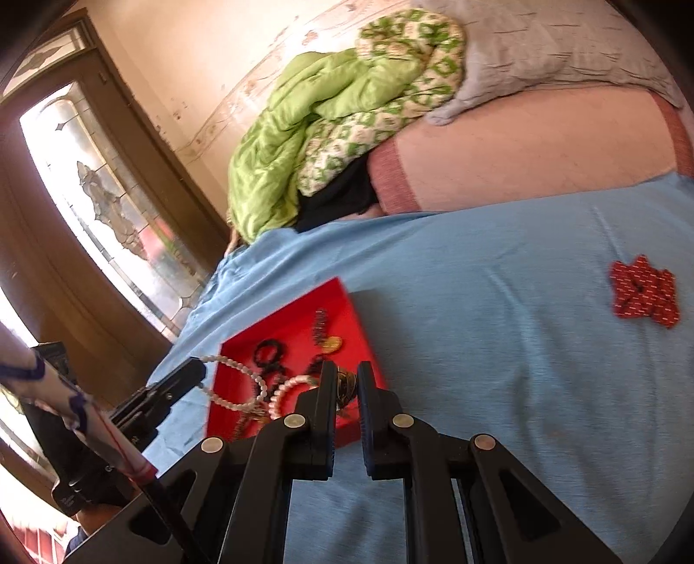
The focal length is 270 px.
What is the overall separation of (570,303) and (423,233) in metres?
0.280

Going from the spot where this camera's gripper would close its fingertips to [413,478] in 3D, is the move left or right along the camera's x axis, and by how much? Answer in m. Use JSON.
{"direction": "right", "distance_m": 0.017}

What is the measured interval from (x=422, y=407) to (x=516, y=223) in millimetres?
303

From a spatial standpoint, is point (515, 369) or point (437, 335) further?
point (437, 335)

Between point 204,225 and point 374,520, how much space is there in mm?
1257

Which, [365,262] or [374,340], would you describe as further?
[365,262]

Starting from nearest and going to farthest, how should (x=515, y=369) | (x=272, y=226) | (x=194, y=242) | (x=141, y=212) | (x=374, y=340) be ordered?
(x=515, y=369)
(x=374, y=340)
(x=272, y=226)
(x=141, y=212)
(x=194, y=242)

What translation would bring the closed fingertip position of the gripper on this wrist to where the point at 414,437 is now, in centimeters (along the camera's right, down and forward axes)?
(2.0, 0.5, -5.9)

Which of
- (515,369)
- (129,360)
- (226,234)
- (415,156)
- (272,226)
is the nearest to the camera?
(515,369)

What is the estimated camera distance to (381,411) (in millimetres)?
84

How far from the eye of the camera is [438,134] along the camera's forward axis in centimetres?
40.6

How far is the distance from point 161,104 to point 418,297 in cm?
145.3

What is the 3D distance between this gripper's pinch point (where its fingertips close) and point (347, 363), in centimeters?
18.1

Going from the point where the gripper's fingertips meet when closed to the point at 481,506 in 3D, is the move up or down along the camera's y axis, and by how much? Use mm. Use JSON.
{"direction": "down", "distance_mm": 17}

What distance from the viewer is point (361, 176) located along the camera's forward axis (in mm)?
577

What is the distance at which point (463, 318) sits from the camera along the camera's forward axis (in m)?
0.270

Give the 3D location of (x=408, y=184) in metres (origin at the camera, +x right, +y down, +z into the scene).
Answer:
(0.132, -0.230, 0.488)

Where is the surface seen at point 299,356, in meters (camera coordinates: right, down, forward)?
(-0.059, 0.079, 0.356)

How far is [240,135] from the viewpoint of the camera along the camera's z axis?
2.835 feet

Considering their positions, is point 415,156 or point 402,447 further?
point 415,156

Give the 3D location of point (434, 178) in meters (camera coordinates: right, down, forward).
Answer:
(0.177, -0.232, 0.452)

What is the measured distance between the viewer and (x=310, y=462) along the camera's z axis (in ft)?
0.212

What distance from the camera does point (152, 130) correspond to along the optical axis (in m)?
0.805

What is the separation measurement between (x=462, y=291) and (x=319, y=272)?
0.896 ft

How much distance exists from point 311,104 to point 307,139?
4.15 inches

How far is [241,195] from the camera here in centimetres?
70.6

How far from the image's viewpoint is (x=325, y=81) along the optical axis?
448 mm
